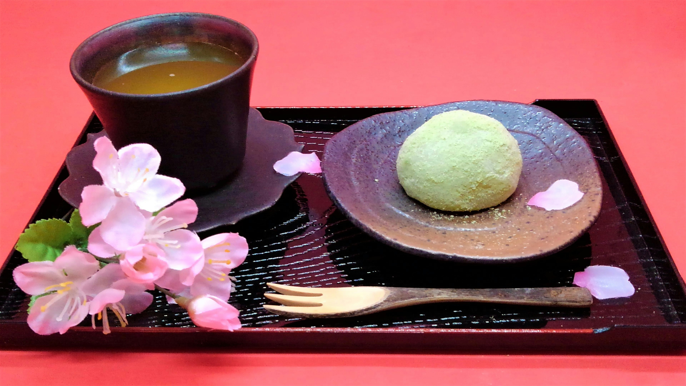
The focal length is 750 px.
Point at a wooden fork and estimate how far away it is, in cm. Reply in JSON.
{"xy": [408, 297], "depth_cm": 30.3}
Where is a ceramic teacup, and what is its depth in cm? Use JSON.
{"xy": [181, 114], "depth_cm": 31.0}
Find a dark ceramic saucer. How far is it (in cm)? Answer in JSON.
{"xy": [464, 232], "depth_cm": 32.7}
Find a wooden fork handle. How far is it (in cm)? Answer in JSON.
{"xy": [491, 295], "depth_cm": 30.4}
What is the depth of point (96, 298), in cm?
26.9
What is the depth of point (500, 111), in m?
0.40
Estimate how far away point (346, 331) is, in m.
0.30
